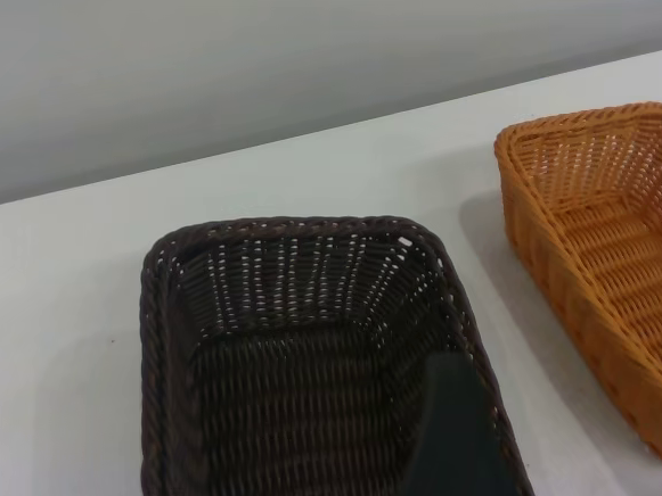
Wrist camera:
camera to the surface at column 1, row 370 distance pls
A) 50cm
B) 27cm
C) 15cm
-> A) 50cm
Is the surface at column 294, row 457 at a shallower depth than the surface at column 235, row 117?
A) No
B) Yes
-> B) Yes
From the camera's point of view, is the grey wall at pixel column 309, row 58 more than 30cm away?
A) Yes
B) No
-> A) Yes
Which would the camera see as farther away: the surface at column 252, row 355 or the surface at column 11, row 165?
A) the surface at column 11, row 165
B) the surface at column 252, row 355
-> A) the surface at column 11, row 165
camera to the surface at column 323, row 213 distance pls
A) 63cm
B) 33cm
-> A) 63cm
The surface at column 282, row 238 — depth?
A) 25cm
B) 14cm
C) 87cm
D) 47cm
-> D) 47cm
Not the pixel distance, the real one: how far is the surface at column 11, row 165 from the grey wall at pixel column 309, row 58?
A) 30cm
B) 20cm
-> A) 30cm
